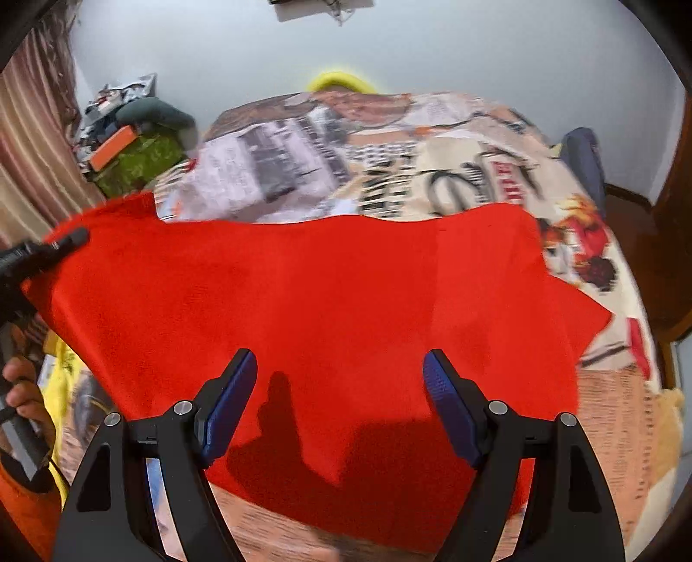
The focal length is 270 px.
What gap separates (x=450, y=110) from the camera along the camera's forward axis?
0.40m

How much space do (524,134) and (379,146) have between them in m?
0.29

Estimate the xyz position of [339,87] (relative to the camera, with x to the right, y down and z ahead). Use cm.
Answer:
(0.5, -88.5, 95.3)

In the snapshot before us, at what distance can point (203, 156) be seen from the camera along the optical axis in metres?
0.39

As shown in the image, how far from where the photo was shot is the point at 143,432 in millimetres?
58

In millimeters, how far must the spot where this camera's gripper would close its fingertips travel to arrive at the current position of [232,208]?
335

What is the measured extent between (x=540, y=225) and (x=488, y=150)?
12.7 centimetres

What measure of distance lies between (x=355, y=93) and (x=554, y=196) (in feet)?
1.42

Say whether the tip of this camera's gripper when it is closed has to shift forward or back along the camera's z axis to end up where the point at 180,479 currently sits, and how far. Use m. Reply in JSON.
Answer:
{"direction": "back", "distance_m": 0.086}

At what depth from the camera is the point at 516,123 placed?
0.36 meters

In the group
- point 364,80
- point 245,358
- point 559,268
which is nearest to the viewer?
point 245,358

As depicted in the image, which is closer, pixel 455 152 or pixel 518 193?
pixel 518 193

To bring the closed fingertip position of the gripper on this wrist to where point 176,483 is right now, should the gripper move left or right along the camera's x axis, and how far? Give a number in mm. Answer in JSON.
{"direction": "left", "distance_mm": 40}

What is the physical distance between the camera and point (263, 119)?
41.6 centimetres

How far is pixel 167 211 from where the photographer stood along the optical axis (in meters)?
0.42

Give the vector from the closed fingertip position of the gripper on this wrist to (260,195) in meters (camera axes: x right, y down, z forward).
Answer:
(-0.119, -0.173, 0.247)

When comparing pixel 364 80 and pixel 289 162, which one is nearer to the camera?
pixel 289 162

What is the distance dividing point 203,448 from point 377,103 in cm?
56.5

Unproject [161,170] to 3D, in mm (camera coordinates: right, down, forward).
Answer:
(-997, -654, 1166)

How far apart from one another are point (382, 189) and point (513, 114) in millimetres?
398

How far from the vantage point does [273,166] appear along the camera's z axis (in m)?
0.39

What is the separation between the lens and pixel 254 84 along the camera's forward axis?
99.0cm

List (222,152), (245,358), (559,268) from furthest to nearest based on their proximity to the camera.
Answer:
(222,152), (559,268), (245,358)

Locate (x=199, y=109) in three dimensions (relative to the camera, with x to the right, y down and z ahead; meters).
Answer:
(-0.779, -0.991, 1.109)

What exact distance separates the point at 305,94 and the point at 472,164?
1.216 ft

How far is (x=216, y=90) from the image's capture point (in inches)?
39.73

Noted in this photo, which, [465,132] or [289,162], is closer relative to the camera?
[465,132]
